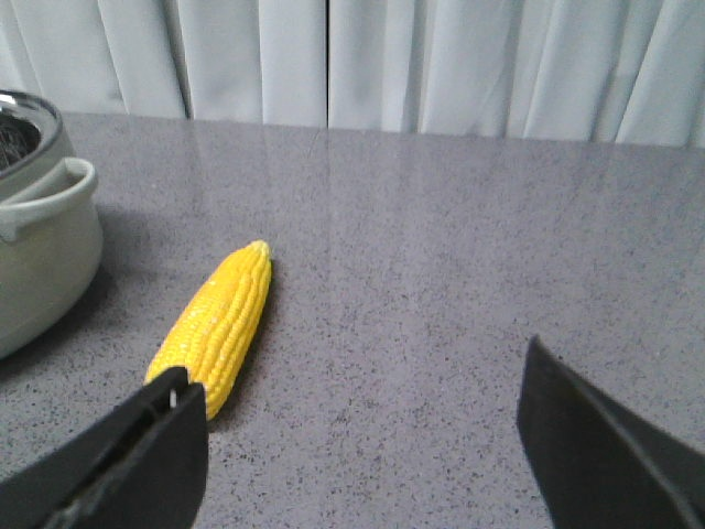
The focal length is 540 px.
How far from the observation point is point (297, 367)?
1.260 feet

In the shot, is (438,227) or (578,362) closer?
(578,362)

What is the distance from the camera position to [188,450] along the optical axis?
0.348 feet

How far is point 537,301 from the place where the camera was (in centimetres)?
44.9

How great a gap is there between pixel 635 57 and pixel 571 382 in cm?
69.4

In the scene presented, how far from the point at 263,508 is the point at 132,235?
310mm

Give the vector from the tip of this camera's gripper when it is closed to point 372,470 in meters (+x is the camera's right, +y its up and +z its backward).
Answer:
(0.011, -0.096, -0.203)

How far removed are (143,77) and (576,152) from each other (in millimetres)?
573

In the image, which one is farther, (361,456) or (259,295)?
(259,295)

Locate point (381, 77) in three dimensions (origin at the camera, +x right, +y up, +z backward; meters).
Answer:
(0.042, 0.224, -0.700)

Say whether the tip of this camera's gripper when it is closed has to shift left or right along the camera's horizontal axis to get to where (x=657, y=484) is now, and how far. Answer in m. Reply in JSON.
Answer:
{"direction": "right", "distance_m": 0.036}

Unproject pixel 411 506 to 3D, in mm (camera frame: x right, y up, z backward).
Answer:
(35, -141, -302)

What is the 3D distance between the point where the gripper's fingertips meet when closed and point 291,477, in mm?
224

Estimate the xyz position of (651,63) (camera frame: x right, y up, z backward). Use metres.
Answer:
(0.362, 0.225, -0.654)

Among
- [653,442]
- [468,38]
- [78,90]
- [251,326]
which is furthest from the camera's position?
[78,90]

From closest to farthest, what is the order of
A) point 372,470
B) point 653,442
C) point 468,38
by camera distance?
point 653,442
point 372,470
point 468,38

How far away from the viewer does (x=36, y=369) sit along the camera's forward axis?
37.6 cm

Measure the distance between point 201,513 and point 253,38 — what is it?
1.885 feet

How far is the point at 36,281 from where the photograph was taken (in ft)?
1.18

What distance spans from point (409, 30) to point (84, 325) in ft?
1.59

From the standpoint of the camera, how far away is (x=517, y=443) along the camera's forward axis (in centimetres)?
33.7

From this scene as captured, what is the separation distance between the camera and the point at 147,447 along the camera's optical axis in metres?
0.09

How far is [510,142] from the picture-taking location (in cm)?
71.9

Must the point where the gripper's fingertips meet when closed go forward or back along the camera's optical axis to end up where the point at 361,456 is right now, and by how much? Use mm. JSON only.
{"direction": "forward", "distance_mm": 210}

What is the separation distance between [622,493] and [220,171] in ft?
1.95

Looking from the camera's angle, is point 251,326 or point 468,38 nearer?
point 251,326

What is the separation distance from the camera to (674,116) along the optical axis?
0.69m
